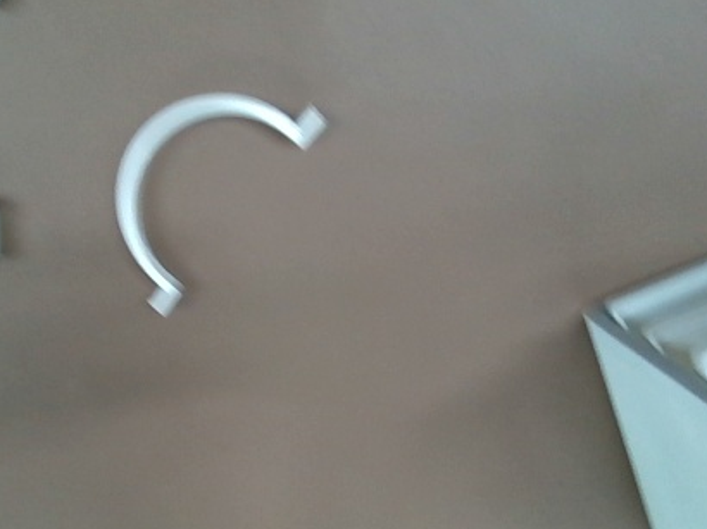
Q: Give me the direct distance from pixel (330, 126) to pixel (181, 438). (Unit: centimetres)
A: 29 centimetres
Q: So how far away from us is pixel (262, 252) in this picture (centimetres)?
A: 53 centimetres
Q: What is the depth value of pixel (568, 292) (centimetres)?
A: 57 centimetres
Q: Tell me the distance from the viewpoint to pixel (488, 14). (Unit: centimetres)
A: 51 centimetres
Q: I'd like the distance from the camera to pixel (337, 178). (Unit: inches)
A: 21 inches
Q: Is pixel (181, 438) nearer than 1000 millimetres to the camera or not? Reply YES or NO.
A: YES
